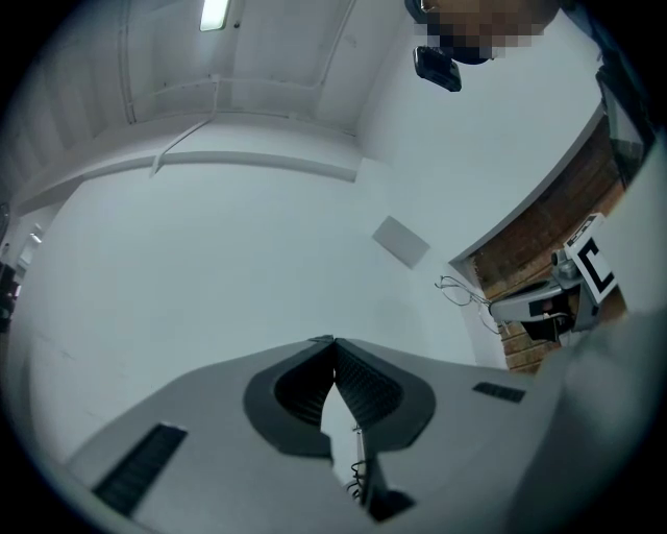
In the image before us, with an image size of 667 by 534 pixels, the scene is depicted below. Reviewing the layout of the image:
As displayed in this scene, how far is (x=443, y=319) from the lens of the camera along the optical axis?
1.581ft

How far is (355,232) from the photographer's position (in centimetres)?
68.4

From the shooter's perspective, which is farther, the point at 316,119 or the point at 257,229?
the point at 316,119

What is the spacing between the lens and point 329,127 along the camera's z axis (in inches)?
52.63

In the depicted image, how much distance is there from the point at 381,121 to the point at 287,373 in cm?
148.8

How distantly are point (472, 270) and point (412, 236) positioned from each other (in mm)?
312

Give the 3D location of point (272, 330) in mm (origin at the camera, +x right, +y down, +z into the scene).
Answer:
(-163, 173, 386)

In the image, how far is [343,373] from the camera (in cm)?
9.1

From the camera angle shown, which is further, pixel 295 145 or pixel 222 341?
pixel 295 145

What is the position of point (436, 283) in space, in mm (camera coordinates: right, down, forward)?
(388, 69, 534)

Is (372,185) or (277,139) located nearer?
(372,185)

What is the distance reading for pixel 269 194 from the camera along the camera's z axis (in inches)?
25.51

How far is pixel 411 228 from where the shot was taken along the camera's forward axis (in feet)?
1.865

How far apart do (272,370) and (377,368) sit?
0.163 feet

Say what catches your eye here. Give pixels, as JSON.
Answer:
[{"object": "glasses", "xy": [460, 292]}]

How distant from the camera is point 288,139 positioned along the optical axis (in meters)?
0.905

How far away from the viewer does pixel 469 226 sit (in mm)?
448

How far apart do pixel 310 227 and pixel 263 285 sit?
29.4 cm
